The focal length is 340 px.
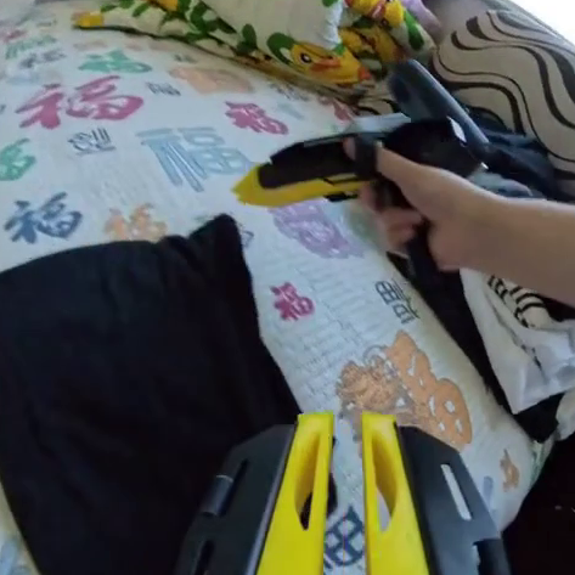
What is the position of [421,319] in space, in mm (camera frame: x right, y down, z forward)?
(170, 35, 416)

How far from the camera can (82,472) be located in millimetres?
179

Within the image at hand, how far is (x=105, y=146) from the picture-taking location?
40.3 centimetres

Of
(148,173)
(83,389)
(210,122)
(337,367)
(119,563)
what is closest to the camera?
(119,563)

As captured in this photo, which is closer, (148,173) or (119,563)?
(119,563)

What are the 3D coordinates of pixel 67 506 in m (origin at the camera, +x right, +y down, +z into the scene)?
(-0.148, 0.120, 0.163)

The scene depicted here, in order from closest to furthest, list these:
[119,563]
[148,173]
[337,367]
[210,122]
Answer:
1. [119,563]
2. [337,367]
3. [148,173]
4. [210,122]

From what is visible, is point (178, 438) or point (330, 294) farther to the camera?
point (330, 294)

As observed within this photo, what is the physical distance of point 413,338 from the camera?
1.256 ft

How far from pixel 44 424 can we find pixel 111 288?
11.8 cm

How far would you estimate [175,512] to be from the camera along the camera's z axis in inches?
7.19

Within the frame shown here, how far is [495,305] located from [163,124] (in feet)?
1.737

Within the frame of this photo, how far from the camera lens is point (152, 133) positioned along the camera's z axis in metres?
0.453

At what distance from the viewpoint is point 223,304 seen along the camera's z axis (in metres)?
0.298

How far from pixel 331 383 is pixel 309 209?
0.251m

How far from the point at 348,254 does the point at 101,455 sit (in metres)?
0.345

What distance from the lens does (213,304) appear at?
29.4 centimetres

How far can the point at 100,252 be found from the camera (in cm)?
29.1

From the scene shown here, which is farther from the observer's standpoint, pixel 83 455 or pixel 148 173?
pixel 148 173

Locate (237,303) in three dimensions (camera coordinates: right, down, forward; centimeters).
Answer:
(-4.4, 1.3, 30.7)

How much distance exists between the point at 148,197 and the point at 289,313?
0.660 ft

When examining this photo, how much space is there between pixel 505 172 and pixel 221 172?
390mm

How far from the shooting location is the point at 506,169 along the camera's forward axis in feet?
1.436
